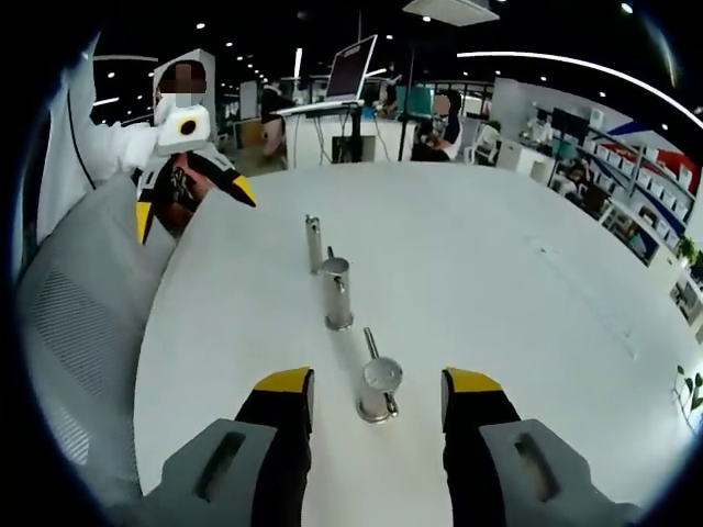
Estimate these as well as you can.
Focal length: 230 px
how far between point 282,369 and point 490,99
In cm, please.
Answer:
They're about 587.6 cm apart.
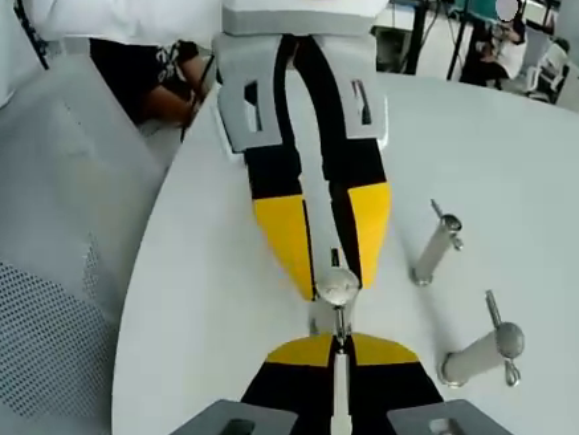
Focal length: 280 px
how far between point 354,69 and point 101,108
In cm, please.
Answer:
They're about 23.8 cm apart.
